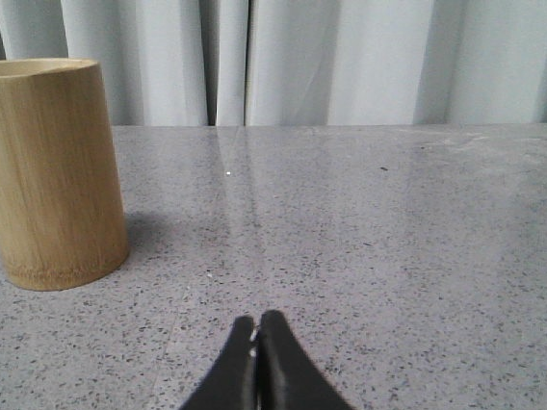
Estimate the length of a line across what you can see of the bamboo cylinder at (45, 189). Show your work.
True size ≈ 14.8 cm
Edge pixels: (22, 59), (64, 288)
Size in the image = sqrt((64 - 22)^2 + (288 - 59)^2) = 233 px
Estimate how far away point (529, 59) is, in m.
0.631
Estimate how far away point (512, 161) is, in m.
0.507
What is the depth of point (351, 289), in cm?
29.0
